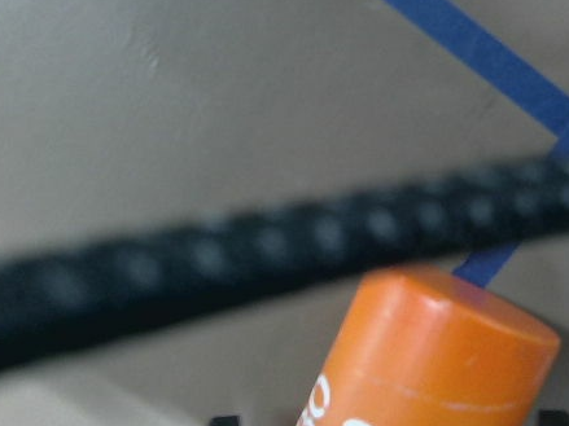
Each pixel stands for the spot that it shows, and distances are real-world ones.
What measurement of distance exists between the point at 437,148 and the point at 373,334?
5.6 centimetres

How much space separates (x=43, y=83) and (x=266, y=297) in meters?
0.08

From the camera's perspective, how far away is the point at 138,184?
161 millimetres

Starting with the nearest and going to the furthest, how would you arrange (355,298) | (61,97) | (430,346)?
(430,346) < (355,298) < (61,97)

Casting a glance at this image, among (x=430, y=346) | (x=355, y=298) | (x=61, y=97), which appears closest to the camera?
(x=430, y=346)

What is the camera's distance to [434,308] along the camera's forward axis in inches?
4.68

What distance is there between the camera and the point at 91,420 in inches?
6.62

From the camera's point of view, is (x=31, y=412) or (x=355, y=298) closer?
(x=355, y=298)

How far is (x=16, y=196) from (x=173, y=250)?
0.142ft

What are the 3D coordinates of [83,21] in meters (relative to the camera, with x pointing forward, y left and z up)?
(0.158, 0.050, 0.048)

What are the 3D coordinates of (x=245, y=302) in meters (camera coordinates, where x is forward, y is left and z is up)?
(0.162, 0.010, -0.024)

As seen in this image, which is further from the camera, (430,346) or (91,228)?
(91,228)

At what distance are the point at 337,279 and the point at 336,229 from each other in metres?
0.01

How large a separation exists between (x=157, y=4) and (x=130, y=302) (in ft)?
0.24

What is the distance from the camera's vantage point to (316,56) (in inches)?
6.10

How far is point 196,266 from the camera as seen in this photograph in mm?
159

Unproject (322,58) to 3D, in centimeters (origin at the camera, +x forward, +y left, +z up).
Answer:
(15.5, -1.0, 4.0)

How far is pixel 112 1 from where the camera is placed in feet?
0.51

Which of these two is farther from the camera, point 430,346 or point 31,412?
point 31,412

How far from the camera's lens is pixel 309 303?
0.532 ft

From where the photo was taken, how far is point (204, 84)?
15.8 centimetres

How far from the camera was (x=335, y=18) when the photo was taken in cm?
15.4

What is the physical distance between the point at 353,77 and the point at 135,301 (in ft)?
0.26
